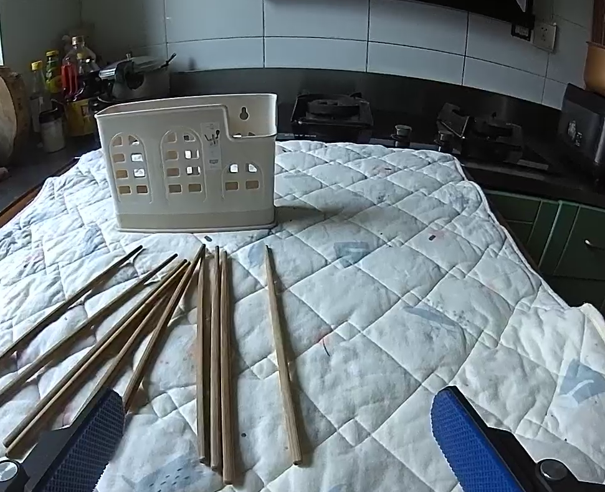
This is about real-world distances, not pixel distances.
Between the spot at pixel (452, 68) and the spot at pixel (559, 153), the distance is 436 millimeters.
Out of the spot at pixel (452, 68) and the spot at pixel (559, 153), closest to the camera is the spot at pixel (559, 153).
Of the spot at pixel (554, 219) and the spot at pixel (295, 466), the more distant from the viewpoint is the spot at pixel (554, 219).
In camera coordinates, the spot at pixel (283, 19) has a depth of 1062 millimeters.
